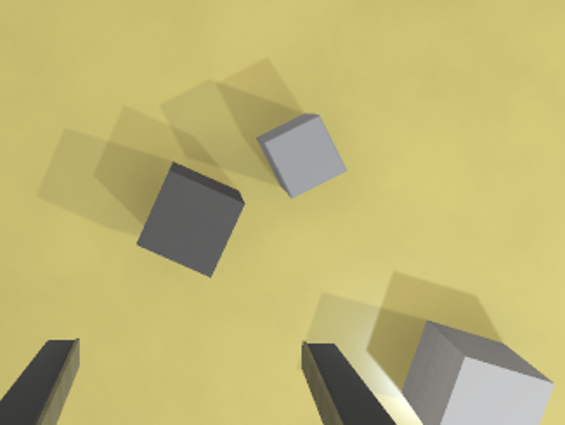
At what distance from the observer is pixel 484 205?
32.2 centimetres

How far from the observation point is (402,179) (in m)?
0.312

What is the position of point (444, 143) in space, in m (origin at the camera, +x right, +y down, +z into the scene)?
(0.084, -0.039, 0.312)

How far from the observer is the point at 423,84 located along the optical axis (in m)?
0.304

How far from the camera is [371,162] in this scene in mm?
308

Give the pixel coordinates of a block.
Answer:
(302, 153)

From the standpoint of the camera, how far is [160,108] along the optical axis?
28.5 cm

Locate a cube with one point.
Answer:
(191, 219)

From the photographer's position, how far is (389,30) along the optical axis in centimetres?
29.5

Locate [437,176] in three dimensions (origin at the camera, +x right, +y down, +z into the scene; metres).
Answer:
(0.081, -0.021, 0.315)

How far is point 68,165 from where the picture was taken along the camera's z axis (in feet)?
0.931

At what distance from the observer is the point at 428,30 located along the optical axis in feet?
0.979
